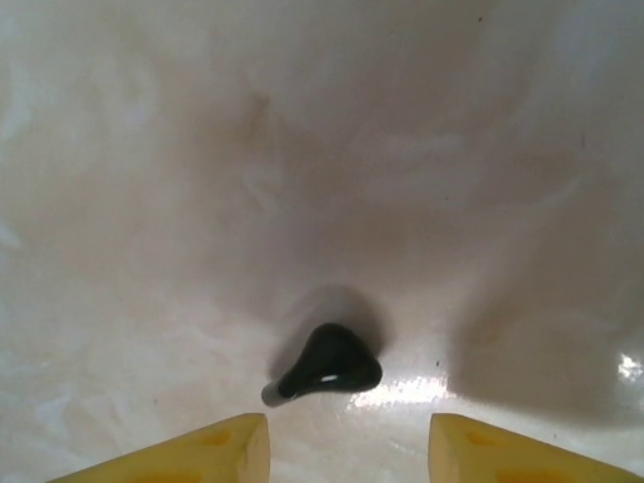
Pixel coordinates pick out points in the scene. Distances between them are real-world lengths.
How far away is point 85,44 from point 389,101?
6.5 cm

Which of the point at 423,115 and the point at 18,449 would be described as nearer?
the point at 423,115

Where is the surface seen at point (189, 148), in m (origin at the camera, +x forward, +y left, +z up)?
(0.103, 0.027, 0.019)

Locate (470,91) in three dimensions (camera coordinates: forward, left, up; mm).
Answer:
(78, -24, 24)

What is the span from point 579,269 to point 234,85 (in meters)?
0.070

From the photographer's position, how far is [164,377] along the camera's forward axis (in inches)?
5.20

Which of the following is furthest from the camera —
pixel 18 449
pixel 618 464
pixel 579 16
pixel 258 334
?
pixel 18 449

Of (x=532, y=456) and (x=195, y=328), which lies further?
(x=195, y=328)

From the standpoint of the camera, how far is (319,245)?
0.325 feet

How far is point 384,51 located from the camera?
81 millimetres

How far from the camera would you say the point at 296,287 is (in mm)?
105

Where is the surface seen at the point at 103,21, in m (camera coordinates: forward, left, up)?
(0.100, 0.043, 0.043)

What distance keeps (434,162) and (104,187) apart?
7.6 cm

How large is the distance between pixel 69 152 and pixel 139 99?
0.026 m

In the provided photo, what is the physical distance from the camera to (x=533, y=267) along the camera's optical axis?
0.275 feet

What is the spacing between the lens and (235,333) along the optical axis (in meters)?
0.116

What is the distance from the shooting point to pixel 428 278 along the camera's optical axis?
0.092m

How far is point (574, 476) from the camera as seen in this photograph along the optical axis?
0.214 ft

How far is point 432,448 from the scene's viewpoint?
8.8 cm

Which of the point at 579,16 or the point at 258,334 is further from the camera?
the point at 258,334

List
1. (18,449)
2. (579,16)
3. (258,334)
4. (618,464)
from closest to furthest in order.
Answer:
1. (579,16)
2. (618,464)
3. (258,334)
4. (18,449)

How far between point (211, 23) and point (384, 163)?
0.133 ft

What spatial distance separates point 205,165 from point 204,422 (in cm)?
7.1
